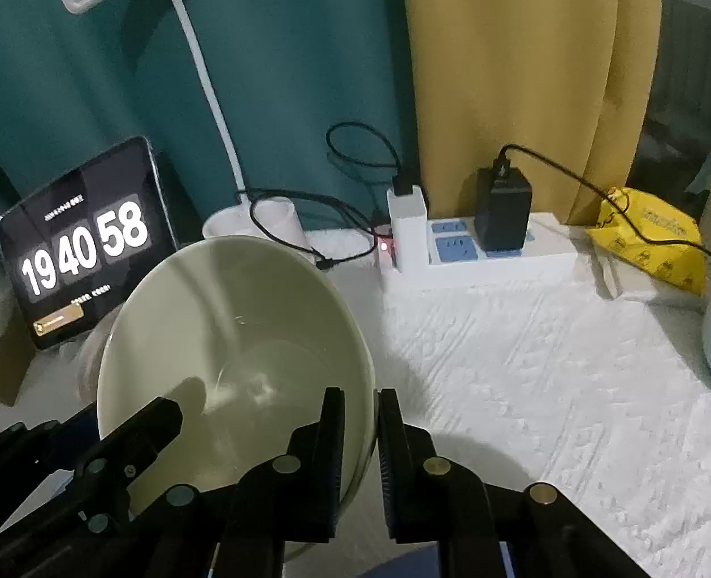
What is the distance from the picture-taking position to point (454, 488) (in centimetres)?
6.6

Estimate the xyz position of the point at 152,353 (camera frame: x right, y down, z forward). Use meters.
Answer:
(-0.093, 0.028, 0.137)

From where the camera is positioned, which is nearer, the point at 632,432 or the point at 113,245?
the point at 632,432

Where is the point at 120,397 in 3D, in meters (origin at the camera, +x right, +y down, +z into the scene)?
(-0.103, 0.046, 0.121)

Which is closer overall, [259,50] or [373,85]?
[259,50]

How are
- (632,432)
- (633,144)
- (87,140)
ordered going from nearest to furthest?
(632,432) → (633,144) → (87,140)

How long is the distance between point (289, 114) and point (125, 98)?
0.611 feet

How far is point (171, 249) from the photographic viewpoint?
310mm

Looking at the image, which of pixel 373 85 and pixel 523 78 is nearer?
pixel 523 78

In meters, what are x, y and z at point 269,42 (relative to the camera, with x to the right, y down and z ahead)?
(-0.070, -0.200, 0.224)

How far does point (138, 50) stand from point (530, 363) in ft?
1.40

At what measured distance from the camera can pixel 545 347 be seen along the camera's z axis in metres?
0.24

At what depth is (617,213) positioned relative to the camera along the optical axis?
0.25 meters

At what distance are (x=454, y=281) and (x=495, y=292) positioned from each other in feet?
0.13

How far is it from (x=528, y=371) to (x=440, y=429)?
8.1cm

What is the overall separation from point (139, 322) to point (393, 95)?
282 mm

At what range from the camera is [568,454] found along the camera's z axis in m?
0.18

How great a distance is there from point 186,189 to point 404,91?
0.24 meters

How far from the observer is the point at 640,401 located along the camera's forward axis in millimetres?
188

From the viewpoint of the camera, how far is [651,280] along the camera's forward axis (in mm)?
237

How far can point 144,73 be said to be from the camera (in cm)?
23.2

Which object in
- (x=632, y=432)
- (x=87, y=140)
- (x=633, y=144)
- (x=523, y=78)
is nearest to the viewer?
(x=632, y=432)

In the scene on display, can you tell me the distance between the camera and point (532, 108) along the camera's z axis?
0.751 feet
